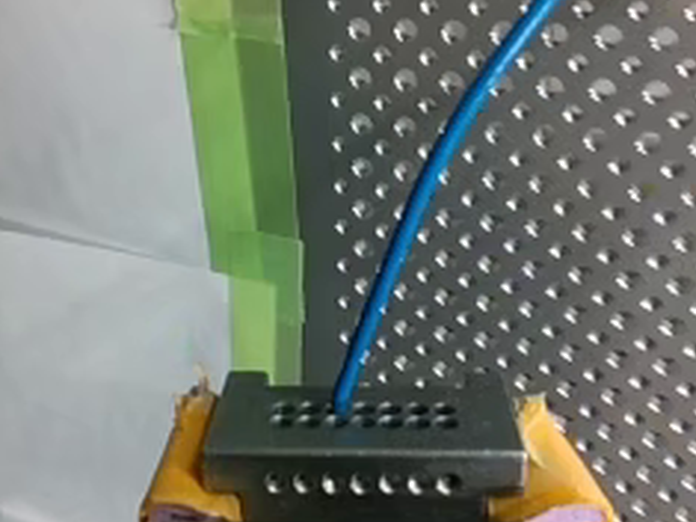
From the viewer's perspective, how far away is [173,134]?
43.0 cm

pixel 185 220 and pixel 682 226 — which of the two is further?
pixel 185 220

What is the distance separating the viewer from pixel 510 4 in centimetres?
35.1

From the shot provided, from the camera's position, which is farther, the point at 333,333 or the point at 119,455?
the point at 119,455

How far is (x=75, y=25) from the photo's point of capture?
0.42 meters

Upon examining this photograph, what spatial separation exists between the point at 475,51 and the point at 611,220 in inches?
3.53

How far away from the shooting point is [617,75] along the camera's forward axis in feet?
1.14

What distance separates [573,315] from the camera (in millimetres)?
400

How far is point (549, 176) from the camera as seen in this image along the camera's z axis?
1.237 feet

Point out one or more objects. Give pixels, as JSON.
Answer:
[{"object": "grey connector", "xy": [365, 437]}, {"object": "blue cable", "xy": [445, 146]}]

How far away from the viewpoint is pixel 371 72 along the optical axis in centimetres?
38.2

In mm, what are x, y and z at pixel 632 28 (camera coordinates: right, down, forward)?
(106, -87, 339)

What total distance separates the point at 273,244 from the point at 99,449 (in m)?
0.21

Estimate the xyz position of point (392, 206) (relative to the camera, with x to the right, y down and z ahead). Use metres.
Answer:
(0.020, -0.025, 0.405)

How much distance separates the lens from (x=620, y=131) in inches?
14.03

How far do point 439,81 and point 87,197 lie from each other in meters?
0.20

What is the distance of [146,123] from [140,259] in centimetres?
7.7
